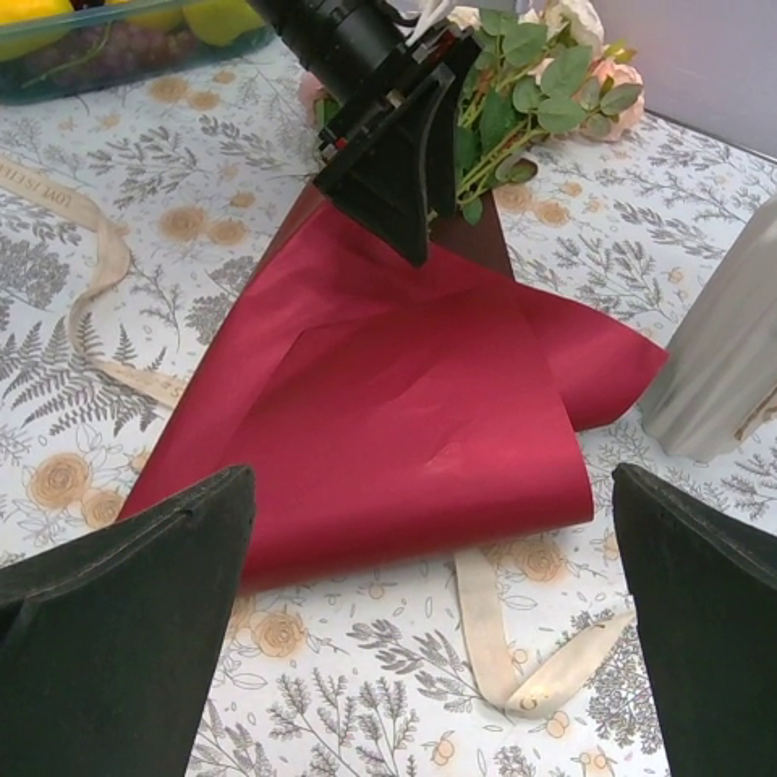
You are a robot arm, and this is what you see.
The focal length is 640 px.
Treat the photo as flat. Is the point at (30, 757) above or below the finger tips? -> below
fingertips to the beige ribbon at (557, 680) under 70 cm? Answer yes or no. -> yes
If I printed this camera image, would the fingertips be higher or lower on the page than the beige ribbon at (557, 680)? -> higher
